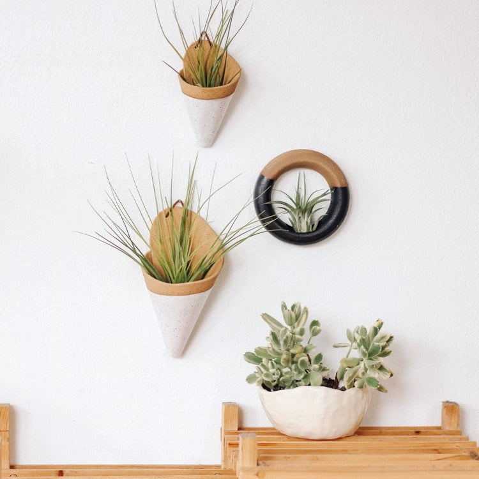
Measure how far the white ceramic bowl planter near <315, 411> and the air plant near <176, 231> are from each other.
1: 0.33 meters
2: 0.68 meters
3: 0.47 meters
1
Can you tell if the succulent plant near <311, 369> is more than 0.9 meters away from the camera?
1: No
2: Yes
2
Depth of the white ceramic bowl planter near <315, 411> from the viewer?
1: 1.26 meters
2: 3.98 meters
3: 2.72 meters
4: 1.85 meters
1
What's the range from the camera to the air plant near <176, 231>?
1: 0.52 meters
2: 0.83 meters
3: 0.33 meters
4: 1.33 meters
4
what is distance of the spot at <74, 379> to the camera
1: 0.66 meters
2: 1.34 meters
3: 2.73 meters
2
